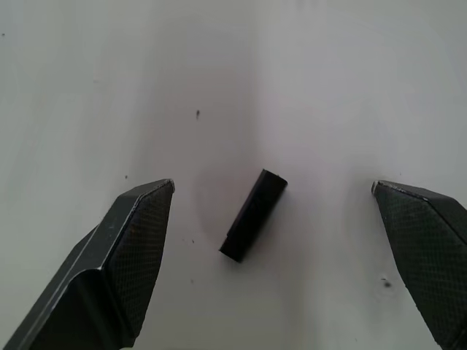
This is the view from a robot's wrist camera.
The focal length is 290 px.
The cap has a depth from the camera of 4 inches.
